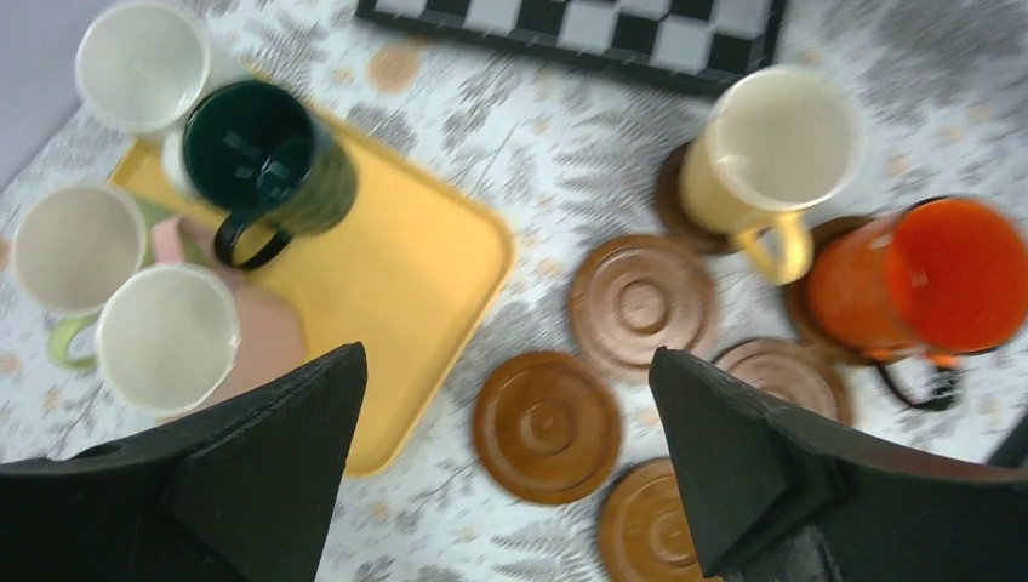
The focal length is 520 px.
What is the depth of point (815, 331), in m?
0.365
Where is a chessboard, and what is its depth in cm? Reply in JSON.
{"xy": [686, 45], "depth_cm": 38.1}
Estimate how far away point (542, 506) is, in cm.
36.4
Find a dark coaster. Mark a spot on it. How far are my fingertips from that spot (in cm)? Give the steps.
Where the fingertips would meet: pixel (508, 362), depth ≈ 14.9 cm
Dark coaster: pixel (776, 364), depth ≈ 36.7 cm
Forward = object depth - fingertip depth = 36.7 - 14.9 = 21.8 cm
Right of the fingertips ≈ 18.6 cm
Down from the fingertips ≈ 2.9 cm
Total distance = √(forward² + right² + down²) = √(21.8² + 18.6² + 2.9²) = 28.8 cm
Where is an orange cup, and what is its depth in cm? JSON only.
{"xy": [919, 279], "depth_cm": 36.3}
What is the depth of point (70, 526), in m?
0.053
